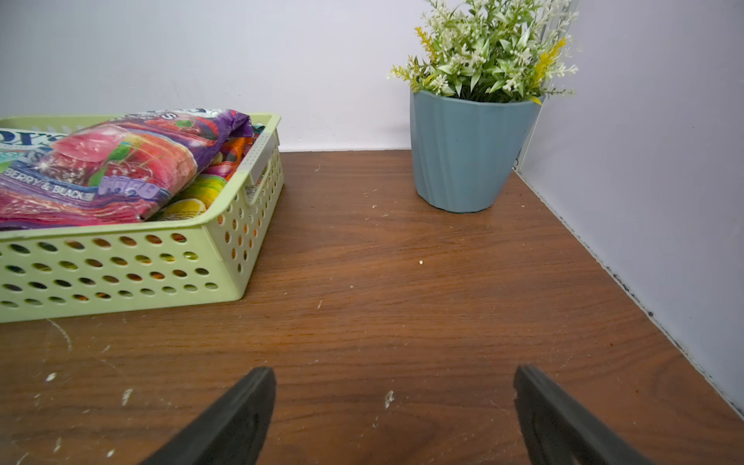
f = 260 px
point-to-point distance the purple bag located at x=101, y=169–the blue-grey plant pot located at x=463, y=153: 29 centimeters
the purple bag/the blue-grey plant pot closer to camera: the purple bag
the blue-grey plant pot - width: 11 centimeters
the basket camera range: 18 centimeters
